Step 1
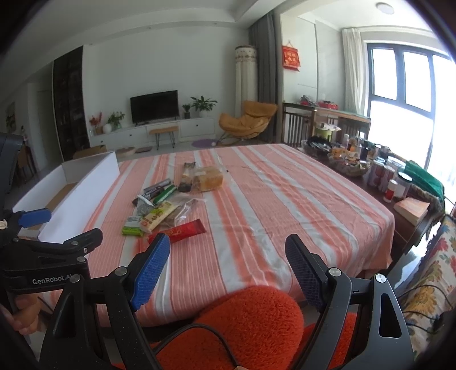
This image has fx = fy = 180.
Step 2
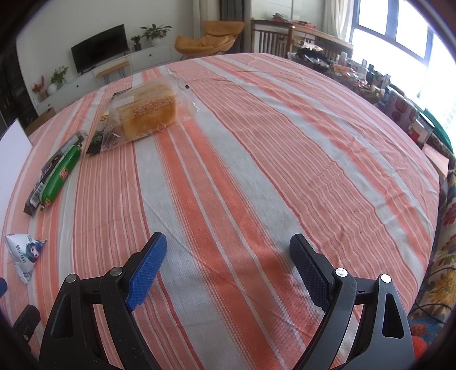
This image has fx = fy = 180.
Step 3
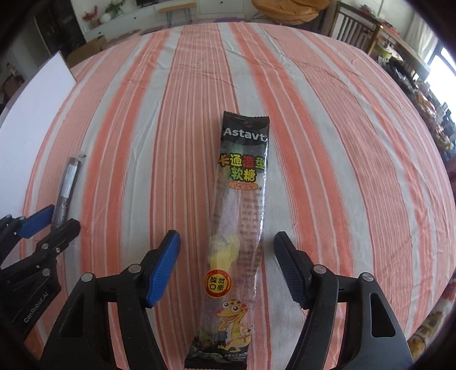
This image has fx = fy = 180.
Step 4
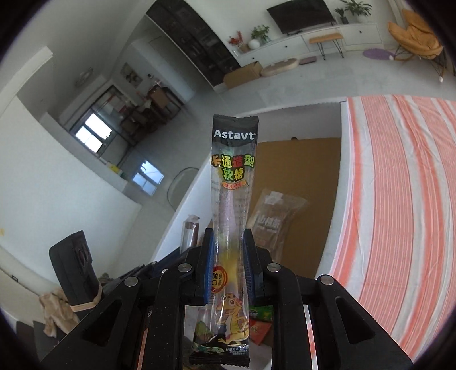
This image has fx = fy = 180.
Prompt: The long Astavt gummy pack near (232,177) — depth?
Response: 4.8 inches

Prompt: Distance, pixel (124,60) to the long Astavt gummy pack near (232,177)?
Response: 201.4 inches

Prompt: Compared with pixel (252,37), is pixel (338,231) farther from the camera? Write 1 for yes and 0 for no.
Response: 0

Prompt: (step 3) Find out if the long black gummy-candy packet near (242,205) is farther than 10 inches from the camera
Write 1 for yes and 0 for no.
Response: 0

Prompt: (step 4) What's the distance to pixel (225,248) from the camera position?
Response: 4.4 inches

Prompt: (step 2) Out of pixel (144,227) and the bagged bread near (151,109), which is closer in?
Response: Pixel (144,227)

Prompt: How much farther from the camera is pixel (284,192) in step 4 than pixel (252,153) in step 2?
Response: 7.3 inches

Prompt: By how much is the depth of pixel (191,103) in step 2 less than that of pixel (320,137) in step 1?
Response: 29.6 inches

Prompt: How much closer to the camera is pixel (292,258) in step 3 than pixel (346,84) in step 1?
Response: 86.3 inches

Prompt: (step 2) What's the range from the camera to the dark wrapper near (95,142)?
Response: 7.1 inches

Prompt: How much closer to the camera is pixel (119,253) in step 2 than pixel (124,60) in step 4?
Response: 115.7 inches

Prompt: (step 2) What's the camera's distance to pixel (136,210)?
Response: 5.2 inches

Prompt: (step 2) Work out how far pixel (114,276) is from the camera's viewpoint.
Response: 2.5 inches

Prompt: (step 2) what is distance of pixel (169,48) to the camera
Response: 73.7 inches

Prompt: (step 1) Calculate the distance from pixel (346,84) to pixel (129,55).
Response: 157.6 inches

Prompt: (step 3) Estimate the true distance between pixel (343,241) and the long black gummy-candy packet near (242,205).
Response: 3.6 inches

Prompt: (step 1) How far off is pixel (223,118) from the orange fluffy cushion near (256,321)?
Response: 96.1 inches

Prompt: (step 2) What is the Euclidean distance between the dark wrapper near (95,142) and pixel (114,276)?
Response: 7.7 inches

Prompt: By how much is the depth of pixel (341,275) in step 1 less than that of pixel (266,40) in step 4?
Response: 73.3 inches

